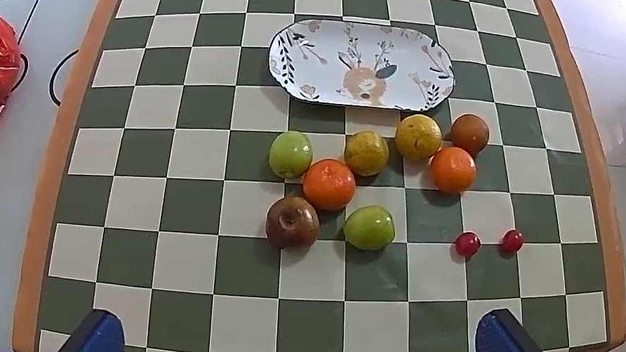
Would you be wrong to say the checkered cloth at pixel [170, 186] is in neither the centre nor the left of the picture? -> yes
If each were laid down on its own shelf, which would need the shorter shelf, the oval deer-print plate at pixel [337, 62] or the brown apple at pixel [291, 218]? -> the brown apple
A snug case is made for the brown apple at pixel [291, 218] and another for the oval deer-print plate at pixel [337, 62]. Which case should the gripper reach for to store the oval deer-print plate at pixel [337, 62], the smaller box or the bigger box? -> the bigger box
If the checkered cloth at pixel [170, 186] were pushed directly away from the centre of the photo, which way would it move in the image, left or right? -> left
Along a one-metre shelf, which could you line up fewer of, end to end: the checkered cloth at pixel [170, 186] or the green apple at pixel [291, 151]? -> the checkered cloth
